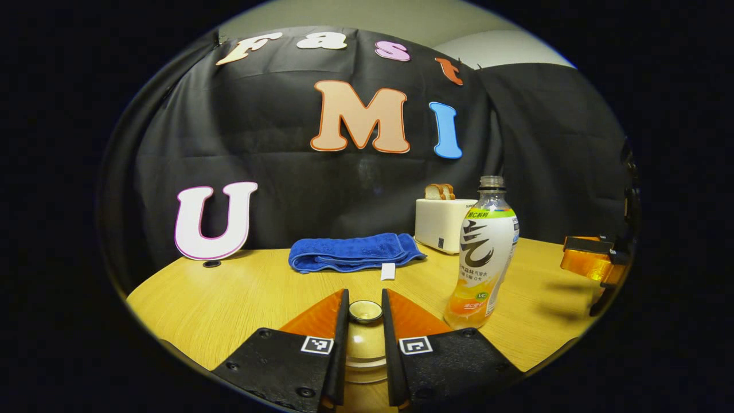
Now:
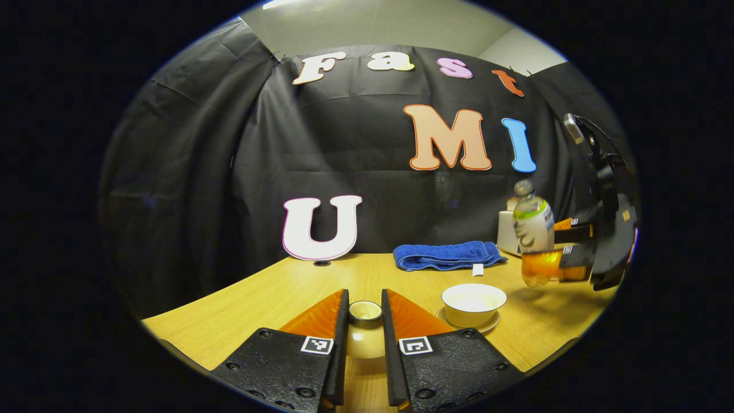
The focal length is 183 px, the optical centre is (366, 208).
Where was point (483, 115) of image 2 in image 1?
[408, 96]
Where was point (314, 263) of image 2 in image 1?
[204, 263]
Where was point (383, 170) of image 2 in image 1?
[281, 152]
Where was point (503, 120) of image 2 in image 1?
[431, 104]
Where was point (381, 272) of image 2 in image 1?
[276, 273]
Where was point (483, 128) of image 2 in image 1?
[405, 109]
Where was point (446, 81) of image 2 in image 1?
[377, 61]
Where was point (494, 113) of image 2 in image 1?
[422, 96]
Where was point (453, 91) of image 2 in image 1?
[381, 71]
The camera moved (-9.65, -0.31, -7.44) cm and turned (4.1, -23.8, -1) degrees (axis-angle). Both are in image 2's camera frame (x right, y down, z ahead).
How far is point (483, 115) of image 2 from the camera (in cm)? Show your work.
Same point in image 1: (408, 96)
Lens distortion: too large to triangulate
Depth by eye: about 59.1 cm
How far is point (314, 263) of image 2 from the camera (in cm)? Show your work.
Same point in image 1: (204, 263)
Lens distortion: too large to triangulate
Depth by eye: about 52.2 cm
